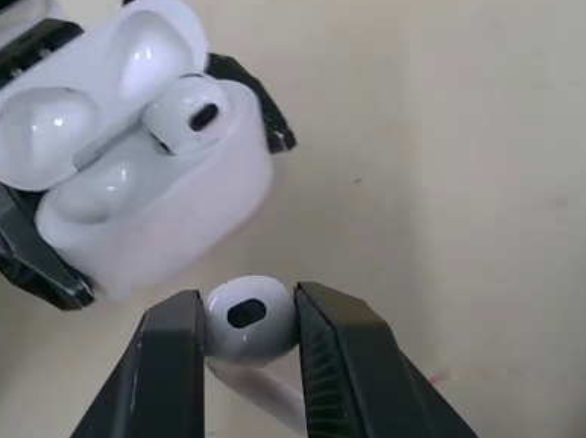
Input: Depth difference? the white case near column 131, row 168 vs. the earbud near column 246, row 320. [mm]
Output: About 29 mm further away.
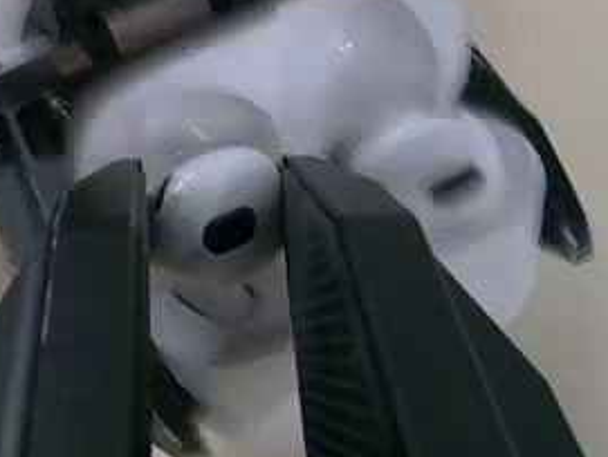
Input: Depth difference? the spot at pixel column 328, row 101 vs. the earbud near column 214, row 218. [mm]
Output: About 24 mm further away.
